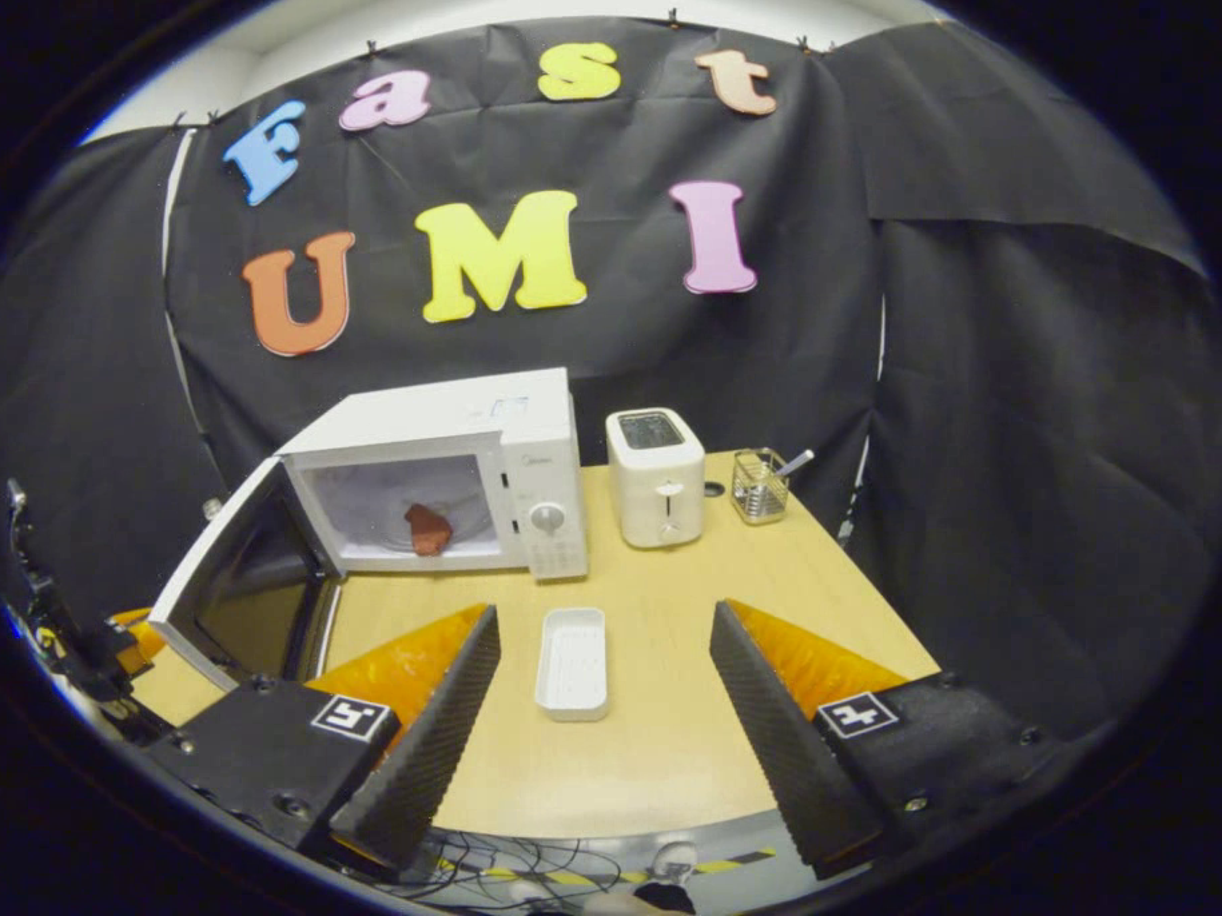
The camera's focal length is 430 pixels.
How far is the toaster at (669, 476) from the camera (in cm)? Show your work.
Actual size ≈ 12.2 cm
Edges: (618, 482), (704, 472)
Apparent size = sqrt((704 - 618)^2 + (482 - 472)^2) = 87 px
Distance from the camera = focal length * actual size / apparent size = 430 * 12.2 / 87 = 60.3 cm
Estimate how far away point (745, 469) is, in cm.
67.3
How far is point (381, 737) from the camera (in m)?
0.057
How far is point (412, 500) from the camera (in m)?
0.683
